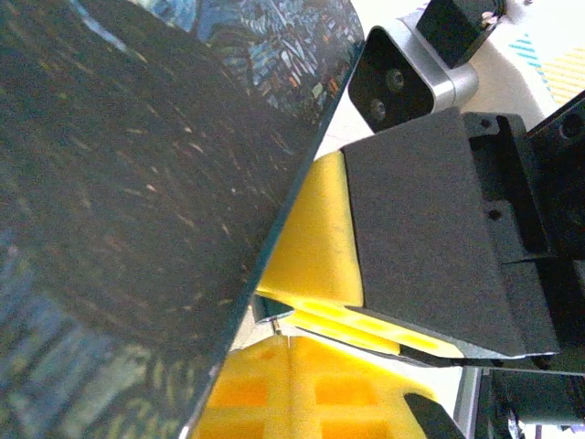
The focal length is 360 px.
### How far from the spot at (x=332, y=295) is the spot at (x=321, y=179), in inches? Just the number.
1.0

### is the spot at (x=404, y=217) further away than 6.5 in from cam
No

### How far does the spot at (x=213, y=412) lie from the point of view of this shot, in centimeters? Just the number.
6.0

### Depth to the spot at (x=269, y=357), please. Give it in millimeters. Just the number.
79

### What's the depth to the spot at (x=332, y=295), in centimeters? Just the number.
7.2

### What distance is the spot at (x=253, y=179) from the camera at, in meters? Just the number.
0.068

